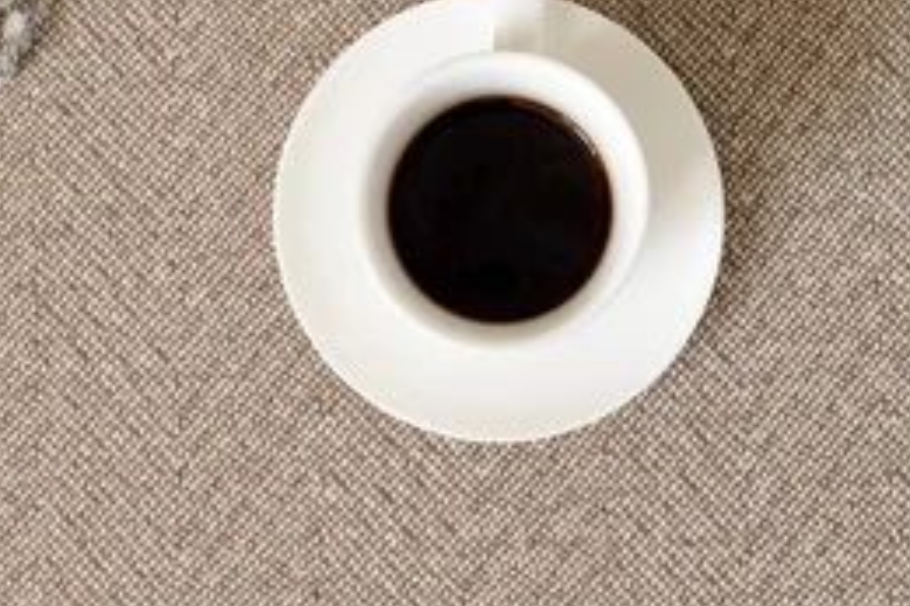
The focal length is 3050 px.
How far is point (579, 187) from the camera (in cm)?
81.8
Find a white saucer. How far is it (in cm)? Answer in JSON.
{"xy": [495, 373], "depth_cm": 83.5}
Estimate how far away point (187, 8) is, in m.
0.887
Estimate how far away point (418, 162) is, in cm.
82.4
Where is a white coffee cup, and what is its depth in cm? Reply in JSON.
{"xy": [526, 85], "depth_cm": 81.5}
